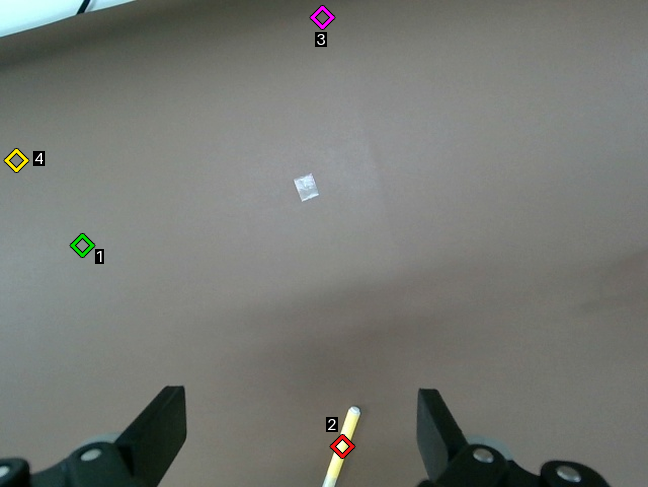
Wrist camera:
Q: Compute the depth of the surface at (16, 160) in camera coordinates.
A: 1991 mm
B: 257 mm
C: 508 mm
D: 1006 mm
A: C: 508 mm
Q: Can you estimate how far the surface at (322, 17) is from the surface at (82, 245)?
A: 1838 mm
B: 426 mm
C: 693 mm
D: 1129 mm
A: B: 426 mm
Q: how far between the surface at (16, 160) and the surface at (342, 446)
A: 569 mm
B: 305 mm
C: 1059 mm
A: A: 569 mm
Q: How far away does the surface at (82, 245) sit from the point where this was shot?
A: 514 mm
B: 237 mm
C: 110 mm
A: A: 514 mm
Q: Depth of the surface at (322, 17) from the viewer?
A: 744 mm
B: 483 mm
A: B: 483 mm
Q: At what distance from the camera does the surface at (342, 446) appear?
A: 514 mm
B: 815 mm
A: A: 514 mm
